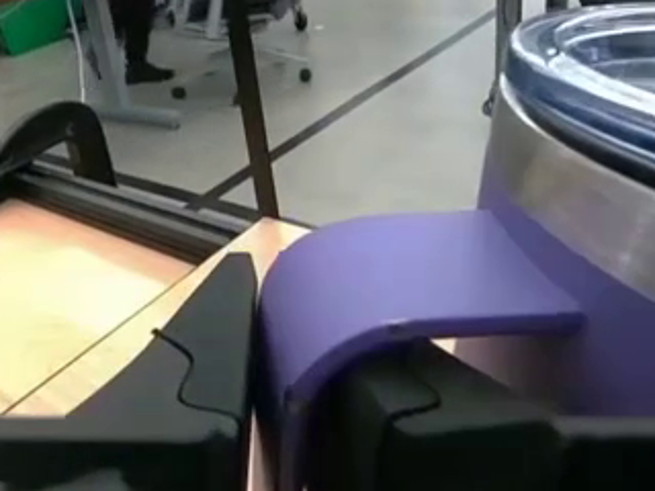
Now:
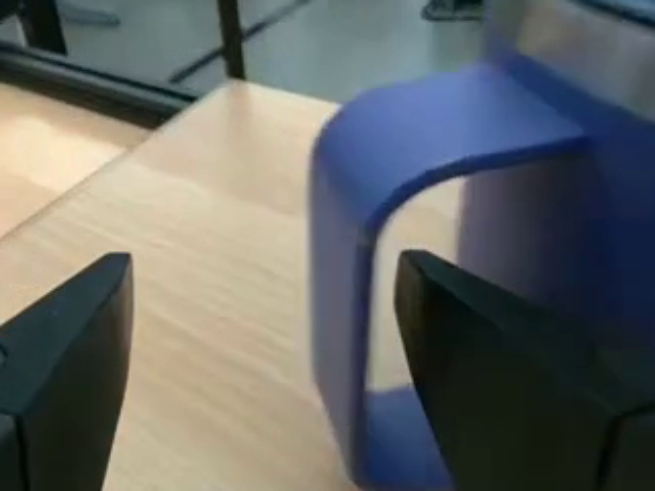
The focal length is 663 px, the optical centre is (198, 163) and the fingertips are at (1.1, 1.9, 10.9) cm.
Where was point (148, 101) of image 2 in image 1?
[186, 234]
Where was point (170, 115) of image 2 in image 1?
[207, 251]
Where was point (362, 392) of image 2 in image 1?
out of view
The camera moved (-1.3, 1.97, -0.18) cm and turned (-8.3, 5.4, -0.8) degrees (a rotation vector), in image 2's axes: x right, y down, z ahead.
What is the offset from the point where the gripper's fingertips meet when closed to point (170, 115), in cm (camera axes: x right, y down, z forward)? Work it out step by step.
Match in image 1: (207, 251)
Lens distortion: small
With the camera's turn undone = (207, 251) rotated by (8.3, -5.4, 0.8) degrees = (144, 154)
Shift in y = 154 − 115 = 39 px
Pixels from centre = 154 − 163 = -9 px
Depth = (focal length × move down − pixels from centre × move ahead) ÷ shift = (663 × 1.97 − (-9) × (-0.18)) ÷ 39 = (1306.11 − 1.62) ÷ 39 = 1304.49 ÷ 39 = 33.4 cm
Right of the camera = (x − centre x) × depth ÷ focal length = (170 − 198) × 33.4 ÷ 663 = -1.4 cm
Down from the camera = (y − centre y) × depth ÷ focal length = (115 − 163) × 33.4 ÷ 663 = -2.4 cm
From the fingertips = (right, down, depth) − fingertips = (-1.4, -2.4, 33.4) − (1.1, 1.9, 10.9) = (-2.5, -4.3, 22.5) cm
Between the fingers? no
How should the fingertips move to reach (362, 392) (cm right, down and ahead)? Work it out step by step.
Match in image 1: out of view, so can't triangulate
Depth by eye ≈ 10.2 cm
Right of the camera = (x − centre x) × depth ÷ focal length = (362 − 198) × 10.2 ÷ 663 = 2.5 cm
Down from the camera = (y − centre y) × depth ÷ focal length = (392 − 163) × 10.2 ÷ 663 = 3.5 cm
From the fingertips = (right, down, depth) − fingertips = (2.5, 3.5, 10.2) − (1.1, 1.9, 10.9) = (1.4, 1.6, -0.7) cm
Between the fingers? maybe
